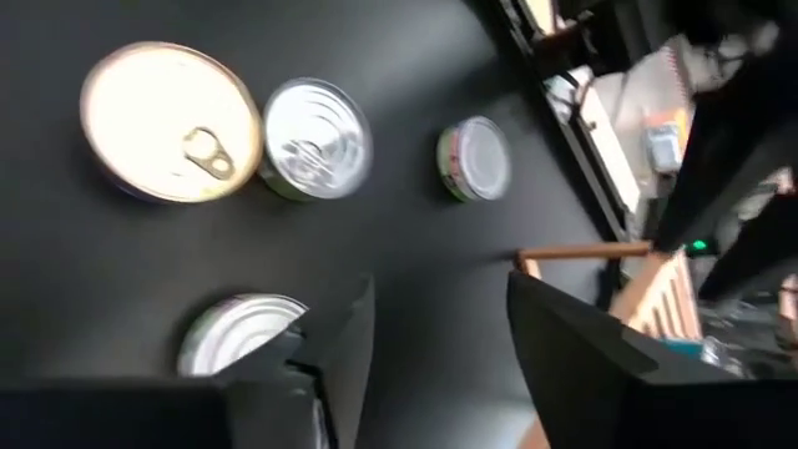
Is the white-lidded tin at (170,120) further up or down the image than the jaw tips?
Up

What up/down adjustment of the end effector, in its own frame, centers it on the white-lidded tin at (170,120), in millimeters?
32 mm up

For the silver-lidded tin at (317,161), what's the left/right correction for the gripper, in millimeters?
67 mm left

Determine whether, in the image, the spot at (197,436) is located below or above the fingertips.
Below

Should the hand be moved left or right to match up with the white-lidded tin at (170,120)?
Left

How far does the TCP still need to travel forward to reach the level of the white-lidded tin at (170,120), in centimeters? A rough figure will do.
13 cm

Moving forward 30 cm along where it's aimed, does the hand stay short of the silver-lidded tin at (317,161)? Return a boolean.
False

